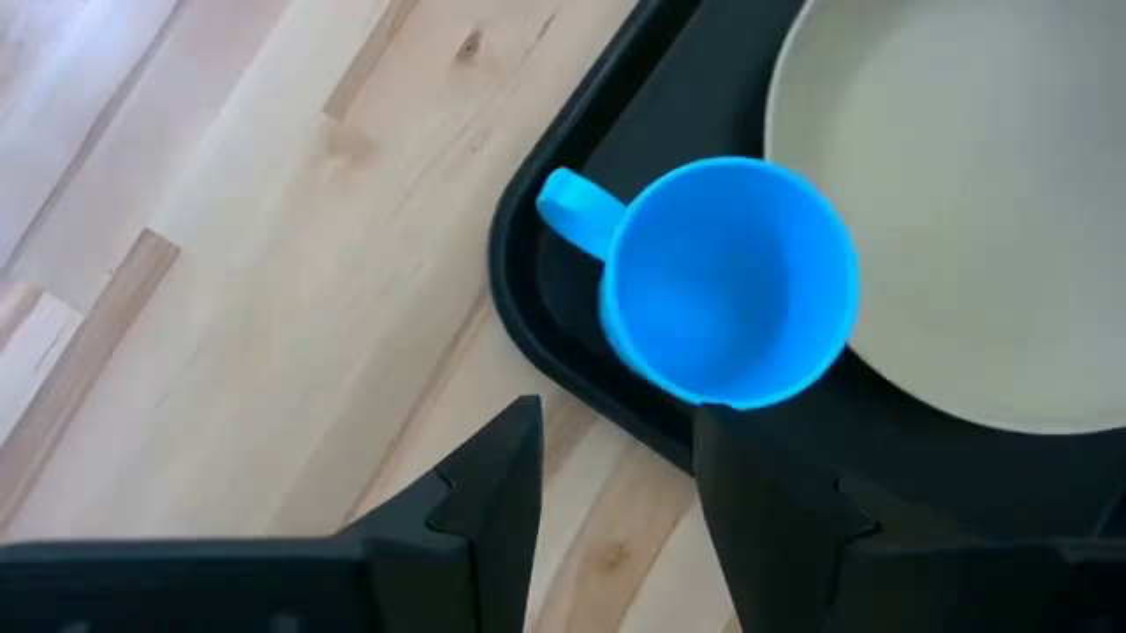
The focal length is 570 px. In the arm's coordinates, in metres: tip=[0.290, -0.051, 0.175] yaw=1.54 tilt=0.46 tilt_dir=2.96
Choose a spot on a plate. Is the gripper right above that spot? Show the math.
Plate: at (952, 194)
Where the gripper would land: (563, 399)
Gap right in the image: about 0.205 m
Gap up in the image: about 0.107 m
Image right, in the arm's axes = (cos(yaw), sin(yaw)) = (cos(1.54), sin(1.54)) = (0.031, 1.000)
Image up, in the arm's axes = (-sin(yaw), cos(yaw)) = (-1.000, 0.031)
Move = gap right * image right + gap up * image up = 0.205 * (0.031, 1.000) + 0.107 * (-1.000, 0.031) = (-0.101, 0.208) m
Goal = tip + move = (0.290, -0.051) + (-0.101, 0.208) = (0.189, 0.157) m
Distance to move = sqrt((-0.101)^2 + 0.208^2) = 0.231 m
Lined up (within 0.02 m)? 0.231 >= 0.02, so no
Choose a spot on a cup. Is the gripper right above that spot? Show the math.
Cup: at (731, 301)
Where the gripper would land: (563, 399)
Gap right in the image: about 0.082 m
Gap up in the image: about 0.049 m
Image right, in the arm's axes = (cos(yaw), sin(yaw)) = (cos(1.54), sin(1.54)) = (0.031, 1.000)
Image up, in the arm's axes = (-sin(yaw), cos(yaw)) = (-1.000, 0.031)
Move = gap right * image right + gap up * image up = 0.082 * (0.031, 1.000) + 0.049 * (-1.000, 0.031) = (-0.046, 0.084) m
Goal = tip + move = (0.290, -0.051) + (-0.046, 0.084) = (0.244, 0.033) m
Distance to move = sqrt((-0.046)^2 + 0.084^2) = 0.096 m
Lined up (within 0.02 m)? 0.096 >= 0.02, so no
